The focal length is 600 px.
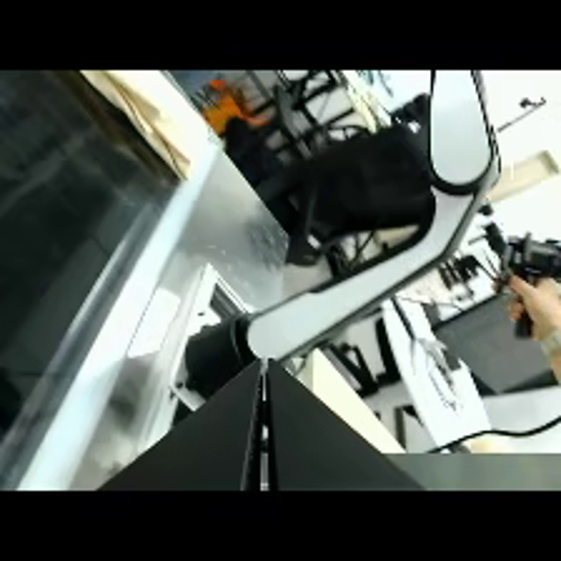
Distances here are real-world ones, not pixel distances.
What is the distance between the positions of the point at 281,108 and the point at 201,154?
1006mm

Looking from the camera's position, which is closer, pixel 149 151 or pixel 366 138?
pixel 149 151

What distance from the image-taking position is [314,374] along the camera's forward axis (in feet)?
2.98

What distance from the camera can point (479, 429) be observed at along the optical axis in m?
1.94

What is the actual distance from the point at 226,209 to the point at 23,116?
0.41 metres

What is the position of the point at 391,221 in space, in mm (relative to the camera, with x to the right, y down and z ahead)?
(399, -209, 1840)

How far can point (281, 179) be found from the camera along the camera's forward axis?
1.81 metres

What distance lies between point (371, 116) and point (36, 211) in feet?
7.12

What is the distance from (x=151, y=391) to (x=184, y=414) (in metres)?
0.04

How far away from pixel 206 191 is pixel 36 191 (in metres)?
0.38

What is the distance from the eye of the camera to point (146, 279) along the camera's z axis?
72.4 cm

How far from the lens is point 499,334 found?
1593 millimetres

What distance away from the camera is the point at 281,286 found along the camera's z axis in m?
1.07

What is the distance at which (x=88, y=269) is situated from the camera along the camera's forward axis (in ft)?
2.11

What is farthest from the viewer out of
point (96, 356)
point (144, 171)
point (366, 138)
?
point (366, 138)

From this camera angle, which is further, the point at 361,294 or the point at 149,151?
the point at 149,151

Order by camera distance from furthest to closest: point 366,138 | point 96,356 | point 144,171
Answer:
point 366,138 → point 144,171 → point 96,356

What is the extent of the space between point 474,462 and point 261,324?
0.30 metres

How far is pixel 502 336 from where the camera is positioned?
1609mm

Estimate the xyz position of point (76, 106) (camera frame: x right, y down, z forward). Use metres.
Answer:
(-0.230, -0.229, 0.749)

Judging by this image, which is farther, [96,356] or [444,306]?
[444,306]

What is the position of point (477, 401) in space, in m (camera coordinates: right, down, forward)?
(0.750, 0.390, 2.091)

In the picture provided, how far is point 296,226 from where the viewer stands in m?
1.83
